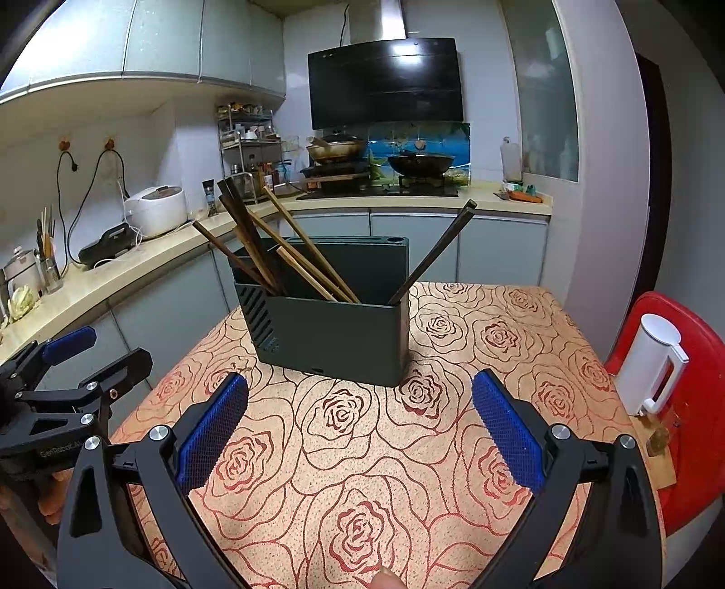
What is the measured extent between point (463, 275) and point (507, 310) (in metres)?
0.691

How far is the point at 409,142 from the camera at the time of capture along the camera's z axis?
1.396 metres

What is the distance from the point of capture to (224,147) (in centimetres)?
120.9

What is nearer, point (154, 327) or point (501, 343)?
point (501, 343)

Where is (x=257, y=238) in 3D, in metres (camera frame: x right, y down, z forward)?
(-0.107, -0.060, 0.272)

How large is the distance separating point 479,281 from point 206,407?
117.1 cm

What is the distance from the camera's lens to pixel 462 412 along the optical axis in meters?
0.276

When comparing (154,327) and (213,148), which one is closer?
(154,327)

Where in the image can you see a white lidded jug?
(653,363)

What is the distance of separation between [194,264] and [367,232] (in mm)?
691

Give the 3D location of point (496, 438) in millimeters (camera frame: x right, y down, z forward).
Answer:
(50, 51, 83)

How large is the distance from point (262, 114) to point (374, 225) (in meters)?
1.057

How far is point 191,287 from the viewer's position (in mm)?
783

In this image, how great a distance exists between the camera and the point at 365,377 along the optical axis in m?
0.329

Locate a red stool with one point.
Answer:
[698,408]

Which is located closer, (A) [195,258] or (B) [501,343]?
(B) [501,343]

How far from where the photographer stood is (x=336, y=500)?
19.8cm

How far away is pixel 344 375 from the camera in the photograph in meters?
0.339

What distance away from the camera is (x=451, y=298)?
1.668ft
